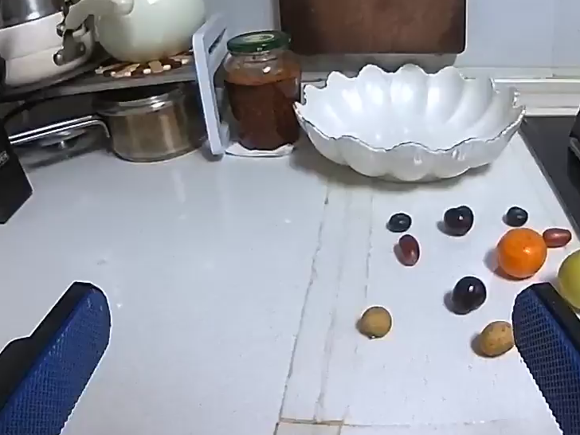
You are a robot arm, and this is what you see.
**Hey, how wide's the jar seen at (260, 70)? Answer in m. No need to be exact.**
approximately 0.09 meters

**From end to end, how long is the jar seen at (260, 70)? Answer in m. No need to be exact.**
approximately 0.15 meters

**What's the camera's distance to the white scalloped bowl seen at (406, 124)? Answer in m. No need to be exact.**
approximately 0.68 meters

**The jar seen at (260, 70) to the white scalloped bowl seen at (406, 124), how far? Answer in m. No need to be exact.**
approximately 0.22 meters

